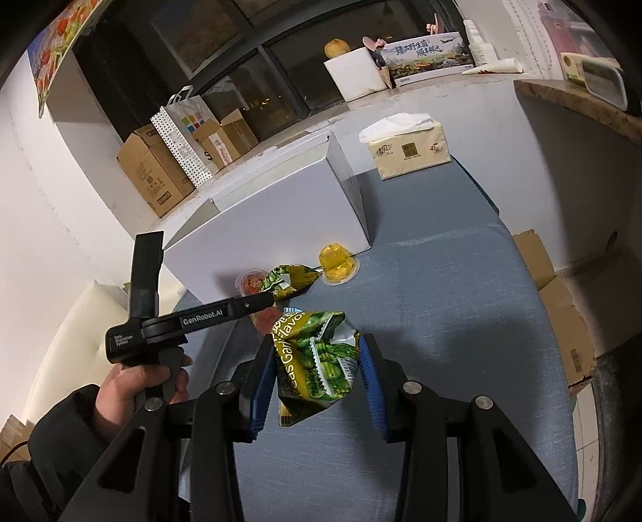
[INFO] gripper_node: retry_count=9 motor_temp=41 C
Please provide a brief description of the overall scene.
A black gripper with blue inner pads is positioned around a shiny green and yellow packet on a table, while a person's hand holds a black handle at the left. Other small packaged items, a large white box and a tissue pack are also on the table. Behind it, cardboard boxes, a bag and assorted items sit on a ledge beneath dark windows.
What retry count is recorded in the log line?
The recorded retry count is 9.
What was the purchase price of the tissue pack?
The photo cannot show that.
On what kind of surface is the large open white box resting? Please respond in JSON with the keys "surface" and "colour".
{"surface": "cloth-covered table", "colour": "greyish blue"}
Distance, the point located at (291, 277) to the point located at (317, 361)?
16.9 cm
